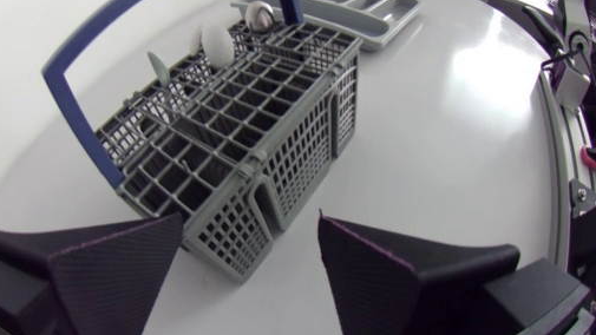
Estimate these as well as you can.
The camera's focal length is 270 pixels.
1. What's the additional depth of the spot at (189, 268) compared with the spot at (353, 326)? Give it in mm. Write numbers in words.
One hundred fifty-eight millimetres
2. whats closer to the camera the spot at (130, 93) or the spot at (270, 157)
The spot at (270, 157)
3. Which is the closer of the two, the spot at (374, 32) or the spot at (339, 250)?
The spot at (339, 250)
